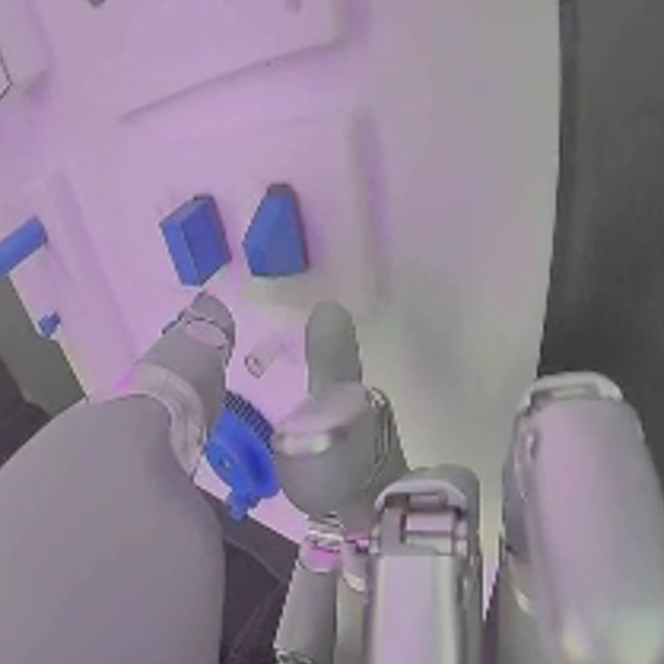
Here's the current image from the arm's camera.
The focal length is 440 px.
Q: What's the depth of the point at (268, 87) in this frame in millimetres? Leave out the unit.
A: 123
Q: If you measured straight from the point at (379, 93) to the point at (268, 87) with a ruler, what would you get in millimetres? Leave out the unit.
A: 35
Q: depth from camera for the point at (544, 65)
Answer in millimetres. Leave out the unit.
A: 87
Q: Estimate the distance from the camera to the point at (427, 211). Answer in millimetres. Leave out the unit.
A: 119
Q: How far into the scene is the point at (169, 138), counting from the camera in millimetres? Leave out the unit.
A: 151
